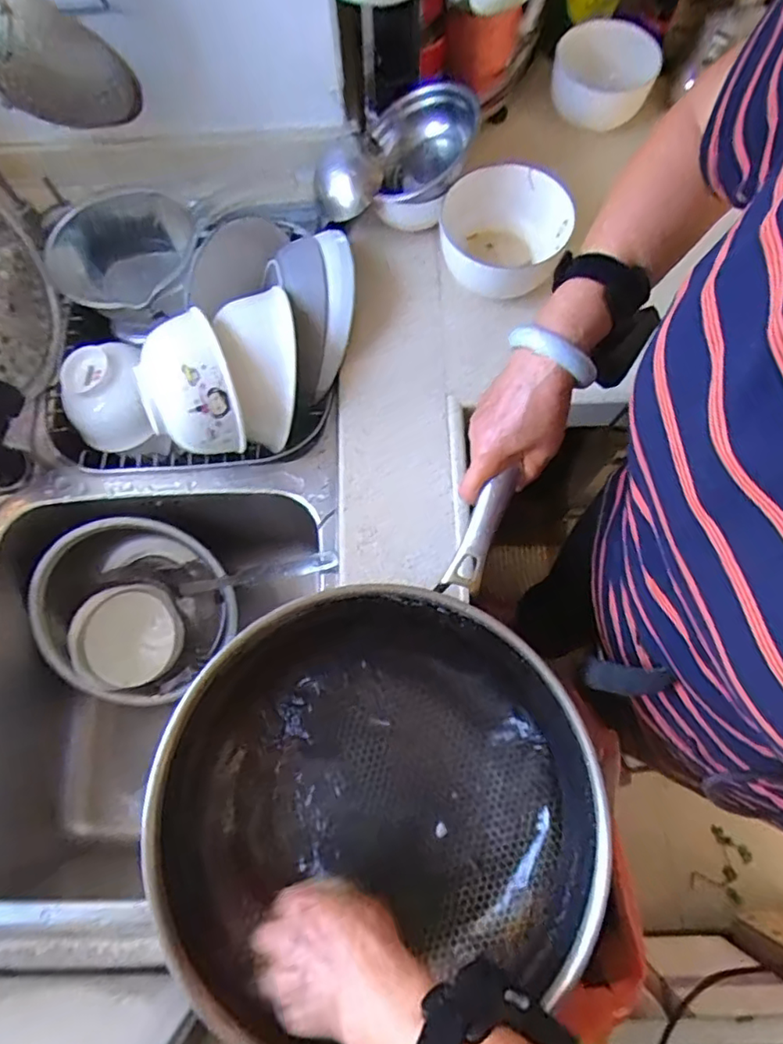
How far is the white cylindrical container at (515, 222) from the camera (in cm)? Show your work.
Edge pixels: (507, 163), (507, 300)
Real span ~ 14.9 cm
Span in pixels = 300 - 163 = 137 px
Focal length ~ 580 px
Depth = focal length * real span / span in pixels = 580 * 14.9 / 137 = 63.1 cm
